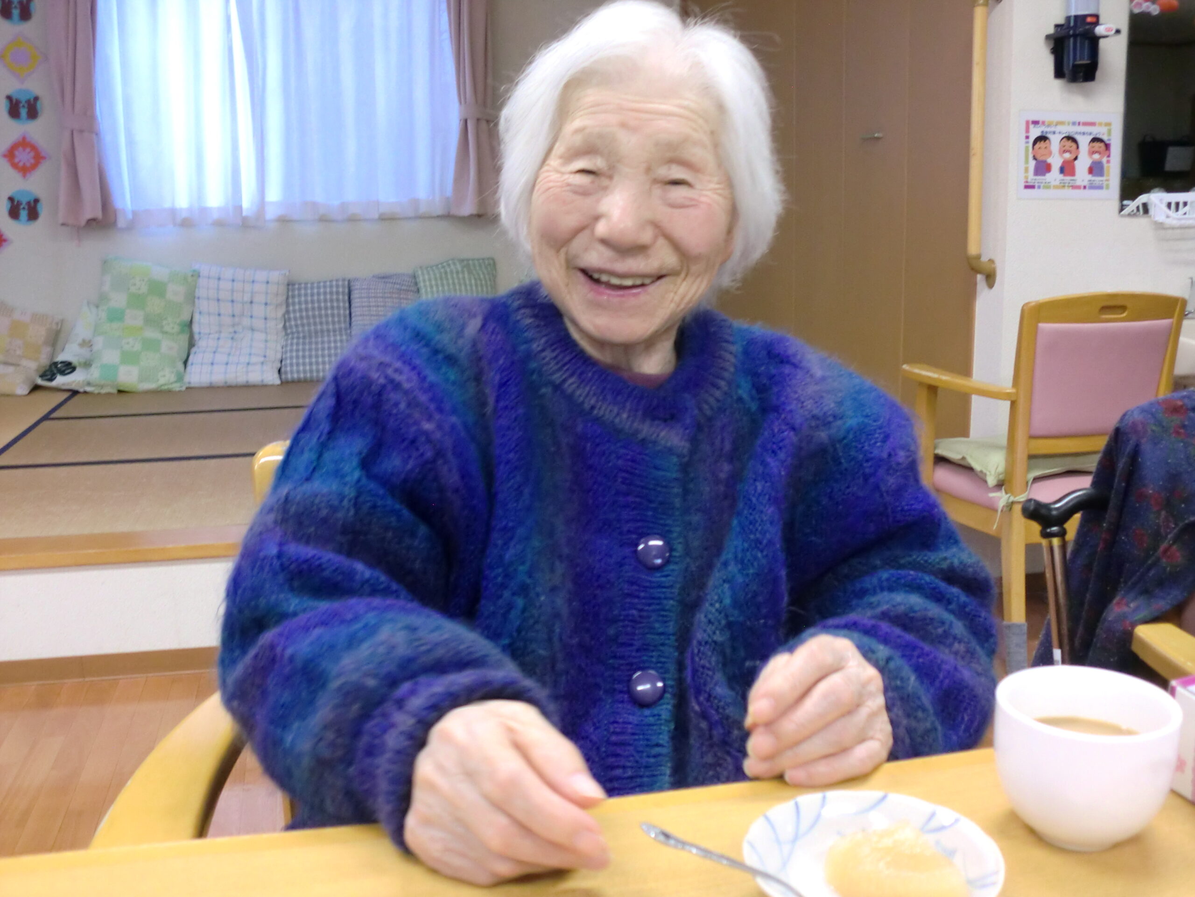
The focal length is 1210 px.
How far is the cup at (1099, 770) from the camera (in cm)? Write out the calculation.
Opposite edges: (994, 751), (1177, 751)
Physical size ~ 10.2 cm
Size in pixels = 1177 - 994 = 183 px
Depth = focal length * physical size / size in pixels = 1210 * 10.2 / 183 = 67.4 cm
